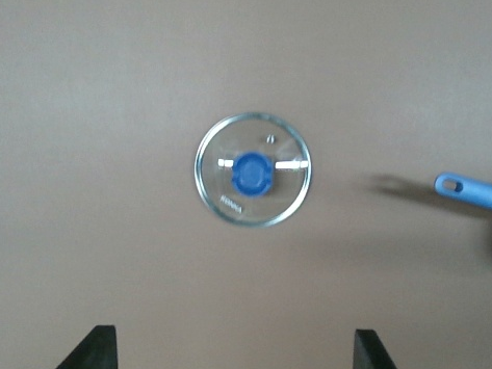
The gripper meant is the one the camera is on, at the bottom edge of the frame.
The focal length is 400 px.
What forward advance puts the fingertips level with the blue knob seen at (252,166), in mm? Approx. 394 mm.
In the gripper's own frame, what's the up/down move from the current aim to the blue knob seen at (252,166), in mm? Up by 73 mm.
